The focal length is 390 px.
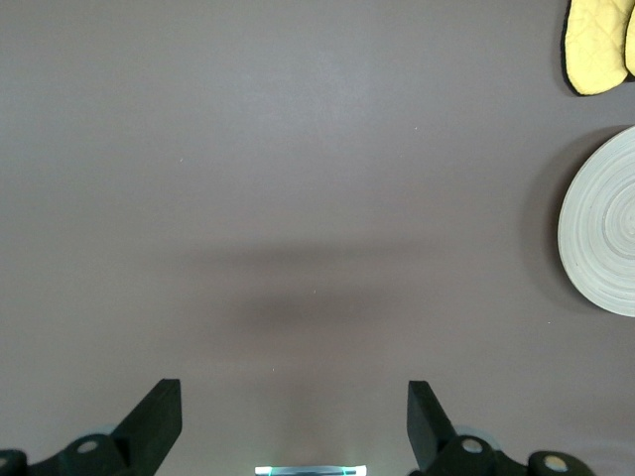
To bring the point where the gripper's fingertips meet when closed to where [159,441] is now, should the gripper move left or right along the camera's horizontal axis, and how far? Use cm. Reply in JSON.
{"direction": "left", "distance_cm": 4.5}

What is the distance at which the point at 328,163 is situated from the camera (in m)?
0.562

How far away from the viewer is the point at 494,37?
0.532m

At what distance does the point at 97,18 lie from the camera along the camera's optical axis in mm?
519

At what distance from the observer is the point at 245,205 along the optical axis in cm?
57.4

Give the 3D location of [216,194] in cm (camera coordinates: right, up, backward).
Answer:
(-15.4, 7.0, -57.0)

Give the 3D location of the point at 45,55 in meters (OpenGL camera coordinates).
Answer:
(-0.380, 0.259, -0.527)

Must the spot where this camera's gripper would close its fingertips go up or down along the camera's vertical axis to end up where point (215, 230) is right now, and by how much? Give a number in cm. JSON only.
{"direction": "up", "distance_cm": 8.0}

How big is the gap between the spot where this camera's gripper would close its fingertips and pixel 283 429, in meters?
0.557

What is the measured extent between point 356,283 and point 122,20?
0.498 metres

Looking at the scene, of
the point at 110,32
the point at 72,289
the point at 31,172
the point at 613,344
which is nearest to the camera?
the point at 110,32

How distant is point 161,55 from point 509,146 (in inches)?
20.29

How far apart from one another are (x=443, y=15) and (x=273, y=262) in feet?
1.394

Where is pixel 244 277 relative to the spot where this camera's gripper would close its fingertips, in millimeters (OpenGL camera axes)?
(-108, 8, -433)

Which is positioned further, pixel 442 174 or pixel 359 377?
pixel 359 377

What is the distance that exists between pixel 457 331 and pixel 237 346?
14.11 inches

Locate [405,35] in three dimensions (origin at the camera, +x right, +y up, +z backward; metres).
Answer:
(0.117, 0.286, -0.527)

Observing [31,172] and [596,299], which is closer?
[31,172]

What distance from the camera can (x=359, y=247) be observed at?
591 millimetres

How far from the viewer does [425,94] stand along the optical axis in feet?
1.787

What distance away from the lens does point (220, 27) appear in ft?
1.716

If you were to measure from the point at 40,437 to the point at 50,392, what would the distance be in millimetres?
89

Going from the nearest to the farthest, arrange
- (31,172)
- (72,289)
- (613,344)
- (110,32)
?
(110,32) < (31,172) < (72,289) < (613,344)

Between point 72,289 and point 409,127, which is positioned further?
point 72,289

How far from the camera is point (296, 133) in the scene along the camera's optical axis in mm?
552

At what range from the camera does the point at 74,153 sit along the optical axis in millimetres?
554

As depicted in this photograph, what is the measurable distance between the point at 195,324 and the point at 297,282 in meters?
0.177
